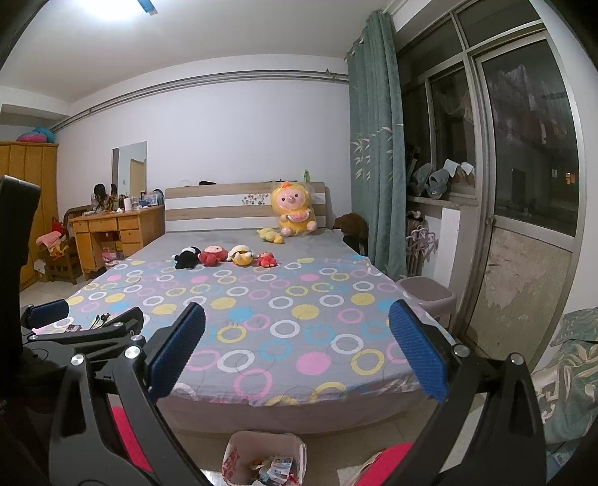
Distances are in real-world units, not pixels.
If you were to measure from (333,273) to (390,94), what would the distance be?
1.31m

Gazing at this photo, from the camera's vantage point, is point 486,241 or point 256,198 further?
point 256,198

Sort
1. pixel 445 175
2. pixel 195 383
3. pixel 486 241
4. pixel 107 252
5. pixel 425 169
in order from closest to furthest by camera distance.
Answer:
pixel 195 383, pixel 486 241, pixel 445 175, pixel 425 169, pixel 107 252

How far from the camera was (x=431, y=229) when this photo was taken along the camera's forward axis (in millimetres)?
1431

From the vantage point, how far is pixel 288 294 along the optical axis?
1.03 m

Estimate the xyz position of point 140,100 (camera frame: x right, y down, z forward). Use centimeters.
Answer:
(-200.9, -176.0, 195.6)

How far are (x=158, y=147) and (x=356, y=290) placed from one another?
8.433ft

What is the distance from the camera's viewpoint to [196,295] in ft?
3.26

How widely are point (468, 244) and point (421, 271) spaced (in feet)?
1.84

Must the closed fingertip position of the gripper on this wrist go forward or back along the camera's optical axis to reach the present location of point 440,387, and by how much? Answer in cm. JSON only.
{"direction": "back", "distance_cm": 5.8}

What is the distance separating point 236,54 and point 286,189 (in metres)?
1.81

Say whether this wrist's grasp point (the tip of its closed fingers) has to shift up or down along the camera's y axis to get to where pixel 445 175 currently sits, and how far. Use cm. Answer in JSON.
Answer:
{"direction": "up", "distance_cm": 47.4}

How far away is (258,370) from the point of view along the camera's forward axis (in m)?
0.56

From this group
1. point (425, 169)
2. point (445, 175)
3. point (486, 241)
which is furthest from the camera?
point (425, 169)

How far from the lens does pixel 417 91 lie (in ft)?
4.69

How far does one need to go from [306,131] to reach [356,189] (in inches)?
33.22

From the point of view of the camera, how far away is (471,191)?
111.6cm

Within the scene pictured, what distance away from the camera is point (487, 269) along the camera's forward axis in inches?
39.59

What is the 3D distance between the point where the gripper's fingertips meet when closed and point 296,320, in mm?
743

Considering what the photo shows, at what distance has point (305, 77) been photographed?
2147 mm

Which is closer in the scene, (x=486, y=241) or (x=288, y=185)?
(x=486, y=241)

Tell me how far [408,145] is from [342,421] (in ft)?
5.87

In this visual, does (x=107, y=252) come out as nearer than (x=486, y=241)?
No

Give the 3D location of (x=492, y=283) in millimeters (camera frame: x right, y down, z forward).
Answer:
(1106, 253, 963)

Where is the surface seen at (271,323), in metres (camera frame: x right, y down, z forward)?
(-0.106, 0.306, 0.797)

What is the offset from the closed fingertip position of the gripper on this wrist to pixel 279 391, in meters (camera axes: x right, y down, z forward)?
(-0.053, 0.350, 0.362)

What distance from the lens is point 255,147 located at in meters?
2.30
